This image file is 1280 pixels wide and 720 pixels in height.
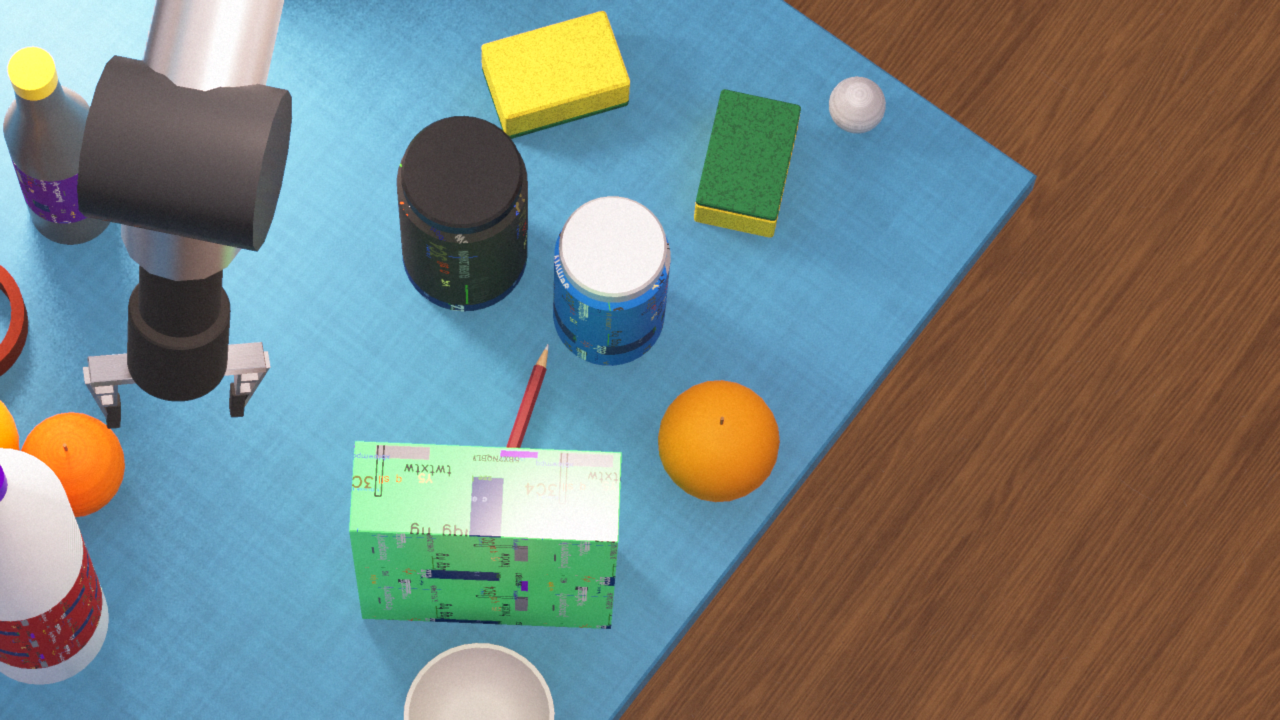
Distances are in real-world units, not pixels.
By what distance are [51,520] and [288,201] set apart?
41.4cm

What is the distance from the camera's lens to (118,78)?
78.03 inches

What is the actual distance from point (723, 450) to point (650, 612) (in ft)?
0.410

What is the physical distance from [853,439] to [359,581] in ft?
3.563

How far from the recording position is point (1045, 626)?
3377mm

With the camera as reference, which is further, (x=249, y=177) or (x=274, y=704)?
(x=274, y=704)

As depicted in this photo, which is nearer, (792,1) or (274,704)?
(274,704)

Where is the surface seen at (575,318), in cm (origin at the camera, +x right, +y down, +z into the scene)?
(-4.3, -2.8, 249.6)

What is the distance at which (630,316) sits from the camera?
2475 mm

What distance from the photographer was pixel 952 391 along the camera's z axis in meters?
3.451

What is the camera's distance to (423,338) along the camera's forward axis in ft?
8.429

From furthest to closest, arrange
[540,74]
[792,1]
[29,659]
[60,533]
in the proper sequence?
[792,1]
[540,74]
[29,659]
[60,533]

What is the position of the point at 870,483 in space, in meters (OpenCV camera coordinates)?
(0.211, 0.113, 3.418)

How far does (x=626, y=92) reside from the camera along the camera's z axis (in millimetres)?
2608

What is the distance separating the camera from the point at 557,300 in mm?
2510

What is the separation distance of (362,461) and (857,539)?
3.738 feet

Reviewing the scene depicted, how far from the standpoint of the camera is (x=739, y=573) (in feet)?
11.108
